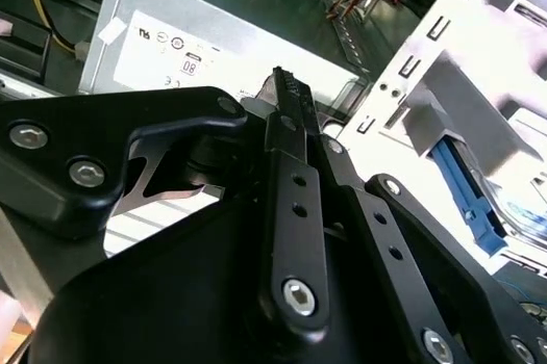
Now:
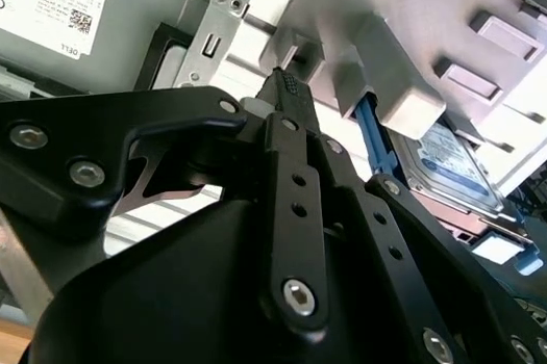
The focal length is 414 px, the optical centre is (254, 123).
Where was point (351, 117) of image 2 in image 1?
[428, 156]
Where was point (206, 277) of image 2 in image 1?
on the gripper
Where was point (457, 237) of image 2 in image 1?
[543, 275]
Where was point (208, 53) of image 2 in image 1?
[362, 130]
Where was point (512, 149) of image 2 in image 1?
out of view
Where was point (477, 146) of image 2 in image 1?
[541, 182]
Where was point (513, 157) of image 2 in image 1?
out of view
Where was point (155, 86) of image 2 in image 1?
hidden
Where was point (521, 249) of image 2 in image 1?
out of view
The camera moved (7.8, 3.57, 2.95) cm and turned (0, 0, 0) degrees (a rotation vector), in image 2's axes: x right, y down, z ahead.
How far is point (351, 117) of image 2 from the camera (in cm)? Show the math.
Same point in image 1: (428, 156)
Lens distortion: small
Corrected for the turn = (428, 156) rotated by (0, 0, 0) degrees = (428, 156)
Shift in x = 428 − 351 = 77 px
Pixels from centre = 428 − 254 = 174 px
Depth = (focal length × move right − pixels from centre × move ahead) ÷ shift = (414 × 7.8 − 174 × 2.95) ÷ 77 = (3229.2 − 513.3) ÷ 77 = 2715.9 ÷ 77 = 35.3 cm
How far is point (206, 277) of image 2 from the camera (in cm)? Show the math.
Same point in image 1: it moves with the camera, so can't triangulate
Depth by eye ≈ 6.9 cm
